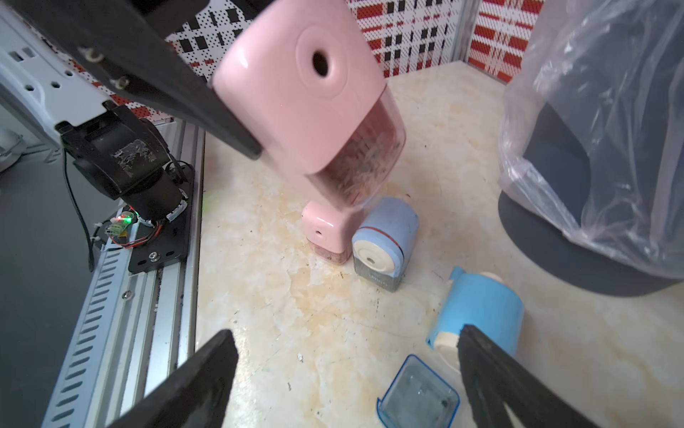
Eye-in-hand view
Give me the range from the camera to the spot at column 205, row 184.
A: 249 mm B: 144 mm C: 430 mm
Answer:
C
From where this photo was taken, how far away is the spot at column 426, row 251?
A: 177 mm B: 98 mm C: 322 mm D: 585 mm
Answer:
C
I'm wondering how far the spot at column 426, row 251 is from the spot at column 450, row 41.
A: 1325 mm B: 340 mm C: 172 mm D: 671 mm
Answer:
D
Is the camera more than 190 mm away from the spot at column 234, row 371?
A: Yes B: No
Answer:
B
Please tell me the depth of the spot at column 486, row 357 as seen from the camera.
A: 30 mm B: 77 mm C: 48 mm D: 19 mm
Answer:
B
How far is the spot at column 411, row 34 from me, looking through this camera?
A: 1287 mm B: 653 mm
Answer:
B
